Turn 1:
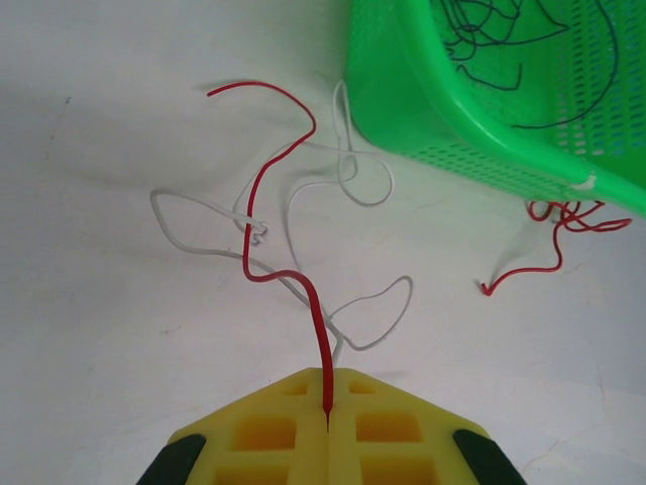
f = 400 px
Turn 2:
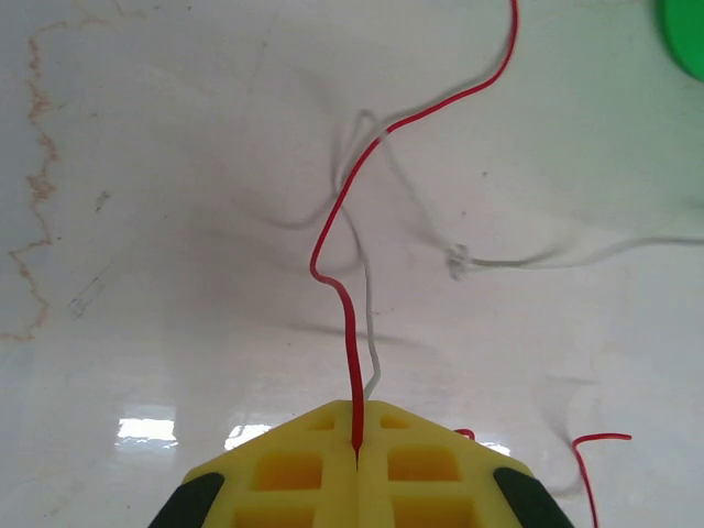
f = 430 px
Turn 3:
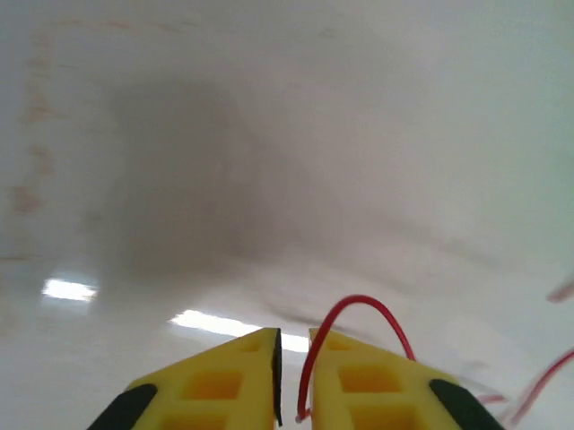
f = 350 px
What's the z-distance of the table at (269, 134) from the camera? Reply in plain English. Around 10.2 cm.
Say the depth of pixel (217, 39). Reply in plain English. The depth is 9.2 cm.
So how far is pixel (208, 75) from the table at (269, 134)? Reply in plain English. Somewhere around 2.3 cm.
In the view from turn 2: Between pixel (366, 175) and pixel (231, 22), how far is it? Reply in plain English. Just about 6.2 cm.
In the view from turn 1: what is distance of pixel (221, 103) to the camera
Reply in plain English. Maybe 20.1 cm.
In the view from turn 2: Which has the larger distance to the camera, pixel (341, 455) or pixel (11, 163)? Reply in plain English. That's pixel (11, 163).
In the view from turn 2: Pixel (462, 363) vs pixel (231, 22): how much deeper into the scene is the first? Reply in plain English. by 2.9 cm
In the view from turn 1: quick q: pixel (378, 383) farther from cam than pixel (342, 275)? No.
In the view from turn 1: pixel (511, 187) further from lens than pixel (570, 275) No.
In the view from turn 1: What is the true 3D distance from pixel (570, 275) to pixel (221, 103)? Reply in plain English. The distance is about 31.5 cm.
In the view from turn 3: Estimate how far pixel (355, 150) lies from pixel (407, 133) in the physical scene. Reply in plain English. 1.9 cm
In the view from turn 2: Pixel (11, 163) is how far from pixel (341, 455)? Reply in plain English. About 12.1 cm apart.
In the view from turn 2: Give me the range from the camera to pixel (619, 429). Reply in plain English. I'd say 18.0 cm.
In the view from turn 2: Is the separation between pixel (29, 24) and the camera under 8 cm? No.
